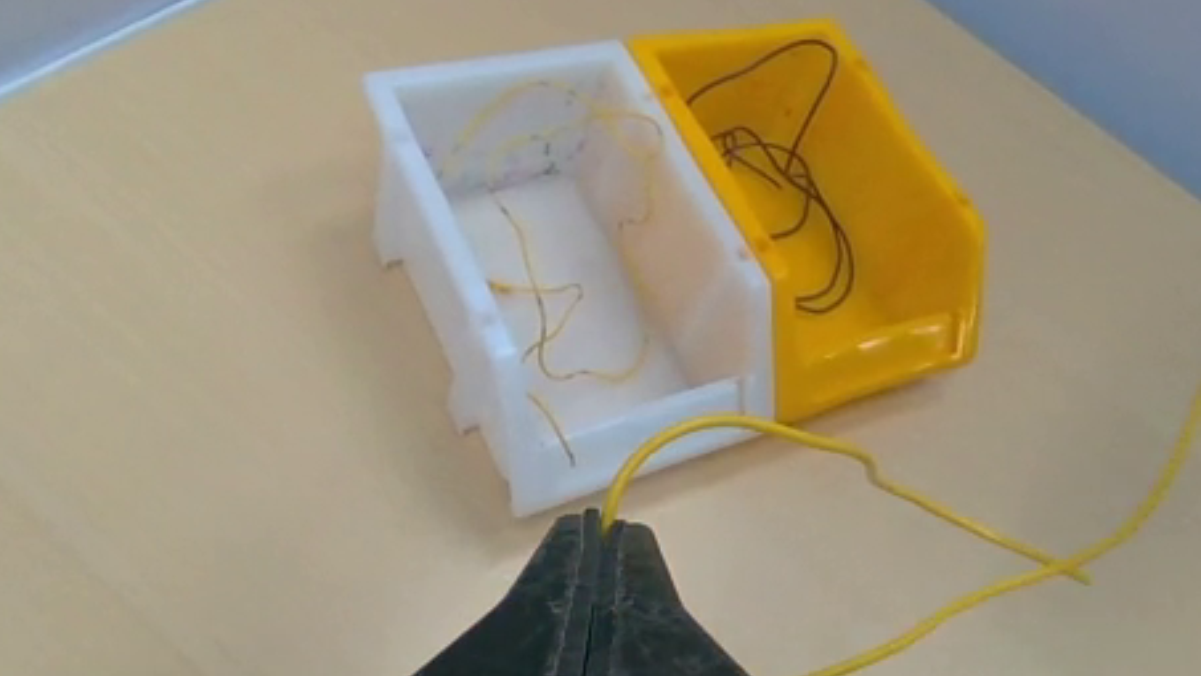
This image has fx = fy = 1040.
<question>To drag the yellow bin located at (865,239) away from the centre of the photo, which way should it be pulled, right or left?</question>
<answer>right</answer>
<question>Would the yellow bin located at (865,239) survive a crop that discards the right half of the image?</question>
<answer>no</answer>
